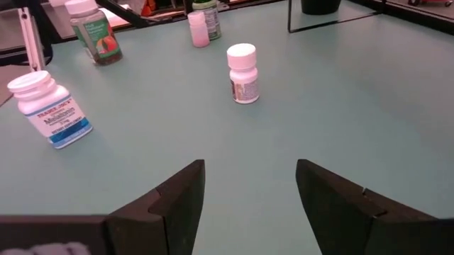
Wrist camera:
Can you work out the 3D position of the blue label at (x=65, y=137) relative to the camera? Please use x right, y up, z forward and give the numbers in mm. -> -197, -10, 276
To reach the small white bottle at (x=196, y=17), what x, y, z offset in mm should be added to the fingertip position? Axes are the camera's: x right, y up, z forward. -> -71, 229, 322
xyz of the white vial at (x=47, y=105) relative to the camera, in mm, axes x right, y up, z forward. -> -200, 26, 252
